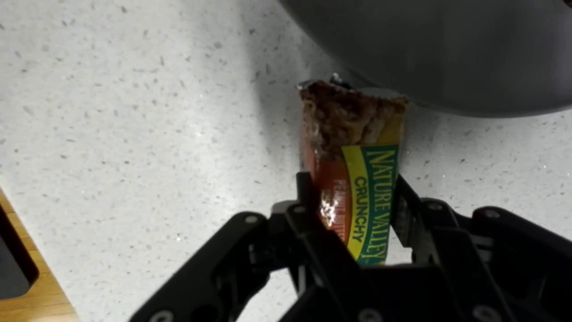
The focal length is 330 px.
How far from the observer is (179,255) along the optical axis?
201mm

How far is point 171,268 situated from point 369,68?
0.166 m

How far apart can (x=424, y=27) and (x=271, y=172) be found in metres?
0.101

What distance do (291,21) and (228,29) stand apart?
1.13 inches

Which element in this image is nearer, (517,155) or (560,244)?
(560,244)

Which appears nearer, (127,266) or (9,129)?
(9,129)

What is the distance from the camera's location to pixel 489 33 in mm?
147

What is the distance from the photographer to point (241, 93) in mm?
159

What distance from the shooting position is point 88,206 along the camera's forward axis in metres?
0.183

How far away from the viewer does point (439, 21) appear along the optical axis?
0.470 ft

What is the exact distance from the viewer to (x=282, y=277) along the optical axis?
21.3cm

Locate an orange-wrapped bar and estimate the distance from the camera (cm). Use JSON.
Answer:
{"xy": [357, 174], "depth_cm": 13.9}

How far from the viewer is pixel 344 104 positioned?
5.25 inches

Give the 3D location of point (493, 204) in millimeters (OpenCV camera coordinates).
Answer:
(121, 28, 194)

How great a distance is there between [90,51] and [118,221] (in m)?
0.094

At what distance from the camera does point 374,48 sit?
14.1cm

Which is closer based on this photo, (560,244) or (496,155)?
(560,244)

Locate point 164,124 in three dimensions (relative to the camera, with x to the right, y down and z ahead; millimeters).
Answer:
(-62, -17, 164)
